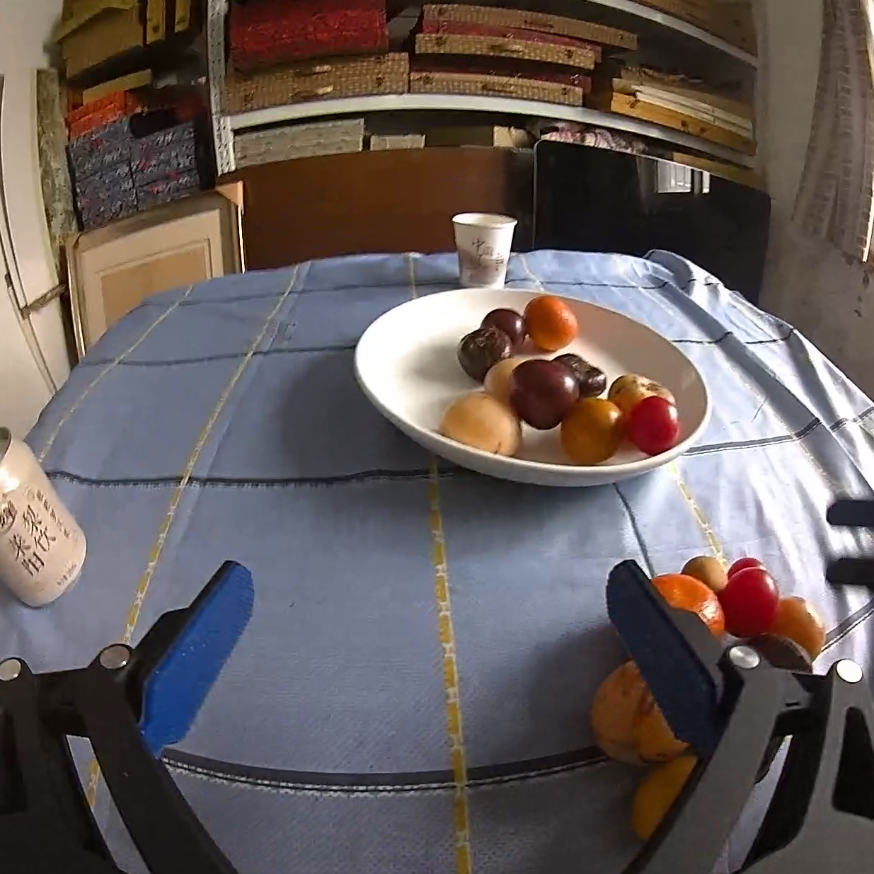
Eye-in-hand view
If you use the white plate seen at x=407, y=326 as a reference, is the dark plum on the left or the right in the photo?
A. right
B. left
A
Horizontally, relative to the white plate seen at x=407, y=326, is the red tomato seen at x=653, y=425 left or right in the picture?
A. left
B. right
B
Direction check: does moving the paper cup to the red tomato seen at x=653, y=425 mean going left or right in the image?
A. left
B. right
B
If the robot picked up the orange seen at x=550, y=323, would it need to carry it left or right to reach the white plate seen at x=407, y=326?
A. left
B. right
A
